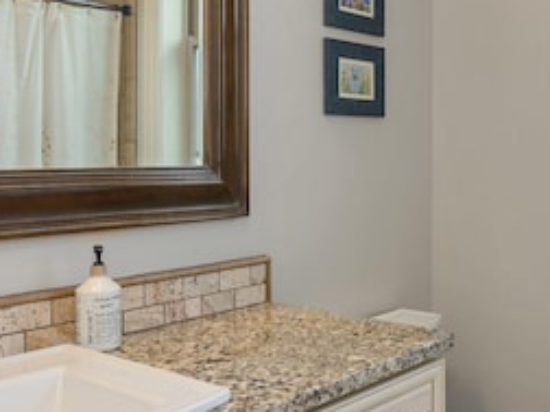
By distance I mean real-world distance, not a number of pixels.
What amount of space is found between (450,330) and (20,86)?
1.63 m

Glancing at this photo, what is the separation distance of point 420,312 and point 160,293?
38.1 inches

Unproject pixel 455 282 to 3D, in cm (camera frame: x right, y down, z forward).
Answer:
(63, 27, 246)

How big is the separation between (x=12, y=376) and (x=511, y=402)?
1614 mm

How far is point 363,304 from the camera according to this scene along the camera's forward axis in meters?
2.24

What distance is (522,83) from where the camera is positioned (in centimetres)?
221

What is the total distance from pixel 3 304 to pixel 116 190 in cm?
31

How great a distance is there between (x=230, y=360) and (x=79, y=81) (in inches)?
25.7

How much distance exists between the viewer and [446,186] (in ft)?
8.07

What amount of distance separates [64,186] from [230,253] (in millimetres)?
470

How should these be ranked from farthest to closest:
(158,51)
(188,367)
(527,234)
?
1. (527,234)
2. (158,51)
3. (188,367)

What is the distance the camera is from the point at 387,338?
149 cm

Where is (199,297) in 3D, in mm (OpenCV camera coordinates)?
(-162, 206, 1749)

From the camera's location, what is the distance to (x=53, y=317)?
151 centimetres

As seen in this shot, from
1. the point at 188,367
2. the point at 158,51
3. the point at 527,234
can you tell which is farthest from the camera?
the point at 527,234

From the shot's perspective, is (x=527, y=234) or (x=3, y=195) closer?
(x=3, y=195)

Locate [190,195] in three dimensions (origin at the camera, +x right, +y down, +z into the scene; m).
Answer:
(-0.18, -0.03, 1.73)

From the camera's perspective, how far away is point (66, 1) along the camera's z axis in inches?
60.4

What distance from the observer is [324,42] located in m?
2.03

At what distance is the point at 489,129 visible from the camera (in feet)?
7.61

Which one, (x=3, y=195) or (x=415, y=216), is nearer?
(x=3, y=195)

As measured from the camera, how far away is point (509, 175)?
228 cm

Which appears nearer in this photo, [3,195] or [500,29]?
[3,195]
